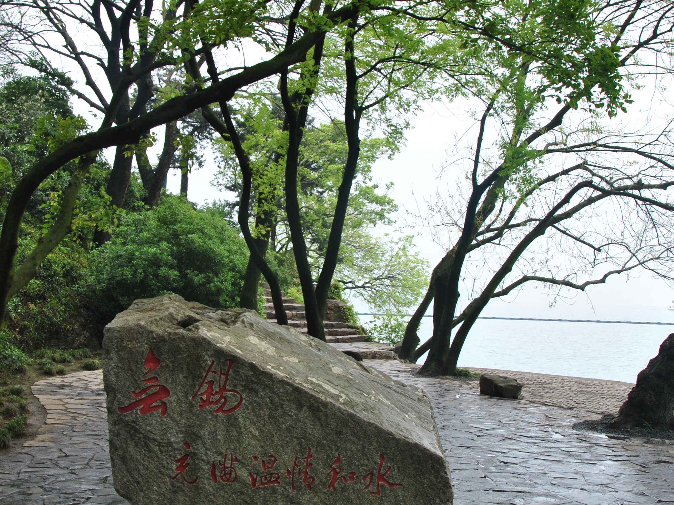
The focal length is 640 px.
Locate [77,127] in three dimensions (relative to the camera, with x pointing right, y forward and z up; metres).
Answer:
(-2.59, 6.21, 1.24)

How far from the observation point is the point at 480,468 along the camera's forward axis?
6.21m

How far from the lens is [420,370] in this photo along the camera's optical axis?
14.0 meters

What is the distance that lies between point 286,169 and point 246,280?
20.0 ft

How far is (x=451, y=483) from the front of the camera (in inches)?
169

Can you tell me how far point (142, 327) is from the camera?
375 cm

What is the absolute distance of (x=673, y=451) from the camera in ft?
24.4

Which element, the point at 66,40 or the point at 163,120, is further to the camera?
the point at 66,40

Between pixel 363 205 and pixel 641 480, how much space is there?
13454 mm

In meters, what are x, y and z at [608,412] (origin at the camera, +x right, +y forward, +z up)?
(3.97, 9.75, -2.35)

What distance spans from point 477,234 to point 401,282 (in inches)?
283

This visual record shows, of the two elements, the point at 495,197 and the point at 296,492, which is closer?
the point at 296,492

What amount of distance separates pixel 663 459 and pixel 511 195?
7.40m

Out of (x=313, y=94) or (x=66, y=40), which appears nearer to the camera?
(x=313, y=94)

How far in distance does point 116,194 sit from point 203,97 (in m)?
12.0

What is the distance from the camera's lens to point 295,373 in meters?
3.93

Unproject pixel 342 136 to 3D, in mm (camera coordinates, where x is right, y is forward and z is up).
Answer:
(135, 16840, 3058)

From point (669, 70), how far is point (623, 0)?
4.63 feet

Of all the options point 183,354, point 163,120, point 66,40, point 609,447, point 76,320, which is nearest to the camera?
point 183,354

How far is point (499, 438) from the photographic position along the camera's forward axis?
7.57 m

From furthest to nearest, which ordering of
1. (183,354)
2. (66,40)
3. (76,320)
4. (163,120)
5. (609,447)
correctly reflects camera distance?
1. (66,40)
2. (76,320)
3. (609,447)
4. (163,120)
5. (183,354)

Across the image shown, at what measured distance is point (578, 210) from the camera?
12838 mm

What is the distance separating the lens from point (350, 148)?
9.09 metres
